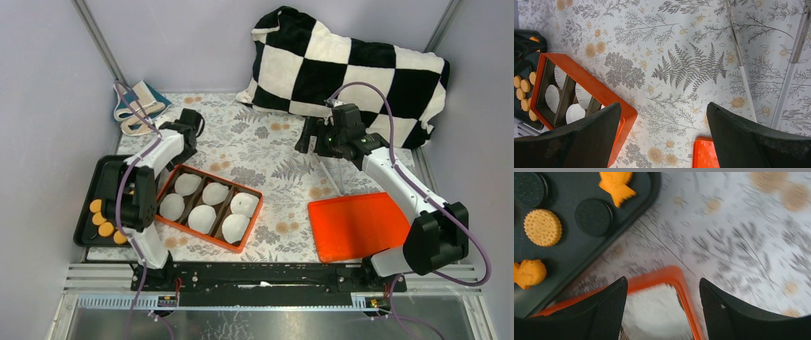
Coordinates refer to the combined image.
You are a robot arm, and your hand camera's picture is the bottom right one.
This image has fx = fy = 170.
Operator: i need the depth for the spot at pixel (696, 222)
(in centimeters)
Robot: 20.3 centimeters
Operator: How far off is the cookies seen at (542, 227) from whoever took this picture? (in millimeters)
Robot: 221 millimeters
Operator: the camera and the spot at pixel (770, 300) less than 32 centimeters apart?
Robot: yep
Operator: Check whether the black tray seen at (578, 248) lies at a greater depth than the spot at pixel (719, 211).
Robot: yep
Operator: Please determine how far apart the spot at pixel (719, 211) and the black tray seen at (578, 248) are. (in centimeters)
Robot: 19.0 centimeters
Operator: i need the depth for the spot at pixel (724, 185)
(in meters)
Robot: 0.191 meters
